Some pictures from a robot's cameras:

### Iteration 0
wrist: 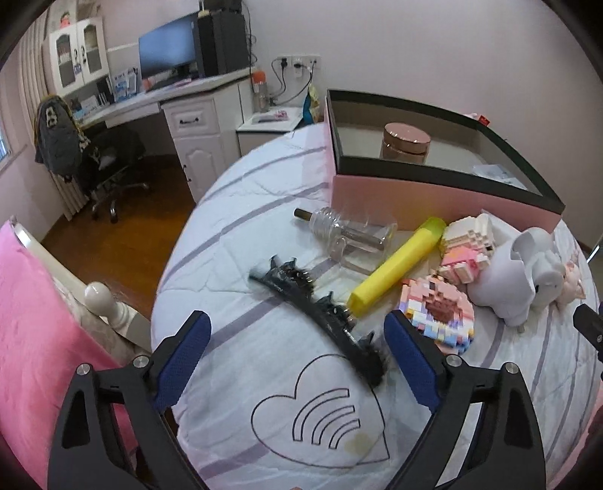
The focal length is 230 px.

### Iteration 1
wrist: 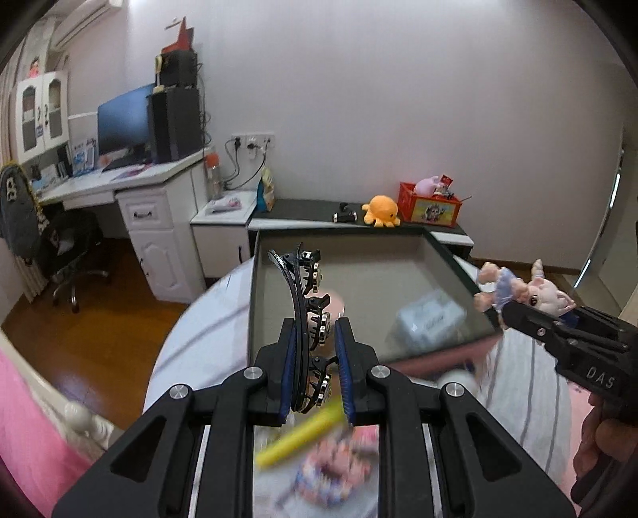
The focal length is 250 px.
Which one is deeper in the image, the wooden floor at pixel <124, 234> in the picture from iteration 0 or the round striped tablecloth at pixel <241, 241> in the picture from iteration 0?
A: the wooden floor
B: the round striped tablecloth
A
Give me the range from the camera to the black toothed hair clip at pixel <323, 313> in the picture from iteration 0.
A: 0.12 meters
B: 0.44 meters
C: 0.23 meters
A
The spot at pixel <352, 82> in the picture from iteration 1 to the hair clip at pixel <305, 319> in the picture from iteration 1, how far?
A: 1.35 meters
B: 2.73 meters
A
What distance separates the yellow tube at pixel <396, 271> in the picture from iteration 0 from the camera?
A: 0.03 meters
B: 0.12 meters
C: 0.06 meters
B
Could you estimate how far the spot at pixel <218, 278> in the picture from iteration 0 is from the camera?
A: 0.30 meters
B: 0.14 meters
B
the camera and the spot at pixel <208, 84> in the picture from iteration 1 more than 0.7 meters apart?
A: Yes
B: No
A
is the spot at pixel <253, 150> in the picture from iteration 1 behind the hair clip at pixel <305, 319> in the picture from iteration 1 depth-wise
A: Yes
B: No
A
